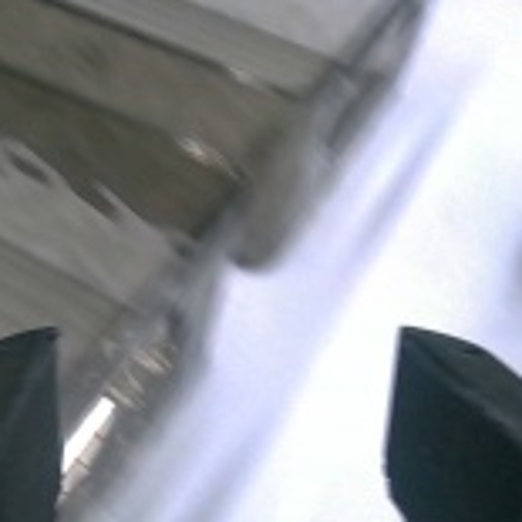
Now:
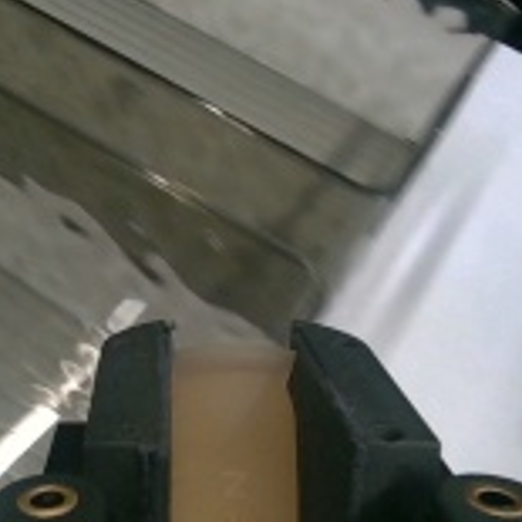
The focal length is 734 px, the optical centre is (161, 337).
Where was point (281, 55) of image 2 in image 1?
[242, 6]
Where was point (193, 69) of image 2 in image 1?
[157, 29]
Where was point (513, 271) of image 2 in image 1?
[487, 184]
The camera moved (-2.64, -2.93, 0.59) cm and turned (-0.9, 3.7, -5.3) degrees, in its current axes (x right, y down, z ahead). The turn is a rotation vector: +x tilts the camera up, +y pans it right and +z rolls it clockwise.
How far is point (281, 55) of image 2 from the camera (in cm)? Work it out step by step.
Match in image 1: (242, 6)
Lens distortion: small
With the camera's turn undone = (242, 6) rotated by (0.9, -3.7, 5.3) degrees = (225, 1)
Disparity in x = 225 - 281 = -56 px
Pixels from centre = 225 - 161 = 64 px
Depth = (focal length * move right - pixels from centre * move ahead) / disparity = (734 * (-2.64) - 64 * 0.59) / (-56) = (-1937.76 - 37.76) / (-56) = -1975.52 / (-56) = 35.3 cm
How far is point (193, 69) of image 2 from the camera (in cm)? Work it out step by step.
Match in image 1: (157, 29)
Lens distortion: small
With the camera's turn undone = (157, 29) rotated by (0.9, -3.7, 5.3) degrees = (139, 14)
Disparity in y = 14 - 69 = -55 px
Pixels from centre = 14 - 337 = -323 px
Depth = (focal length * move down - pixels from centre * move ahead) / disparity = (734 * (-2.93) - (-323) * 0.59) / (-55) = (-2150.62 - (-190.57)) / (-55) = -1960.05 / (-55) = 35.6 cm
